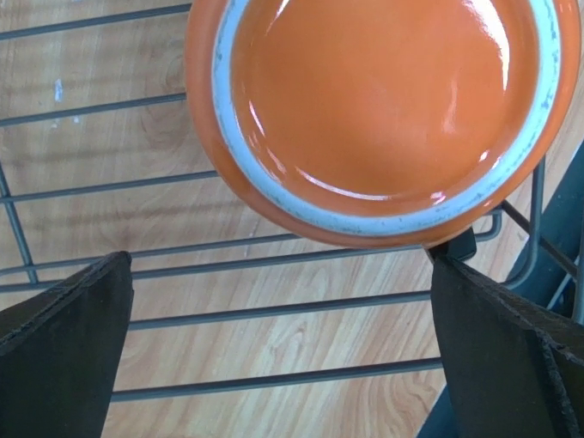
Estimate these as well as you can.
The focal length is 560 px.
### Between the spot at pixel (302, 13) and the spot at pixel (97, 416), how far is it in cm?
9.4

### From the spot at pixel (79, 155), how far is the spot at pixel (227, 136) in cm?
14.3

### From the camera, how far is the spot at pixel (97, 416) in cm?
12.0

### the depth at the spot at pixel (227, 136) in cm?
11.6

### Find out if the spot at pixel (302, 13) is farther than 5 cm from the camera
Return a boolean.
True

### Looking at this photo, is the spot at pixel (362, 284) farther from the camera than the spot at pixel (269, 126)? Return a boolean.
True

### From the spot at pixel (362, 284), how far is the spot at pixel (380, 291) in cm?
0.9

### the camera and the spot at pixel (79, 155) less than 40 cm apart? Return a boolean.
True

